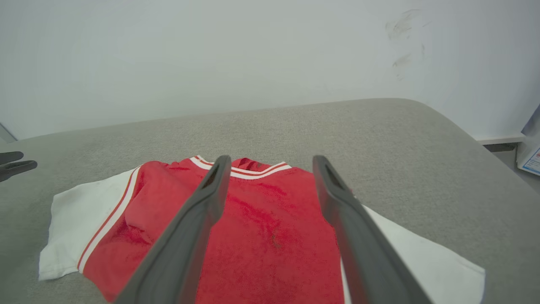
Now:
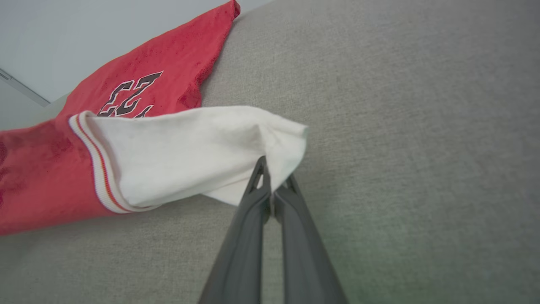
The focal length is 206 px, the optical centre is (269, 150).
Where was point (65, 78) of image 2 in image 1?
[48, 116]
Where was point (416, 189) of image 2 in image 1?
out of view
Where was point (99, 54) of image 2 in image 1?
[95, 104]
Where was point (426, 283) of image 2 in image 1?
out of view
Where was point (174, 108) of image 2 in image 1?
hidden
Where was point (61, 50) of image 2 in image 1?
[56, 92]
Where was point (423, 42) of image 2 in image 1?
[391, 200]
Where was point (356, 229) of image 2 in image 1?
out of view
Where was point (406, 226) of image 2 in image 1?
out of view
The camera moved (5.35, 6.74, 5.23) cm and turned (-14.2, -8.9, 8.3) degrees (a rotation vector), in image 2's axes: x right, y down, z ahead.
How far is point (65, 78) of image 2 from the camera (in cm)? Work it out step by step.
Same point in image 1: (48, 116)
Lens distortion: too large to triangulate
Estimated depth ≈ 71.4 cm
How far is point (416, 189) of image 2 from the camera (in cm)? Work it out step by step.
Same point in image 1: out of view, so can't triangulate
Estimated depth ≈ 11.2 cm
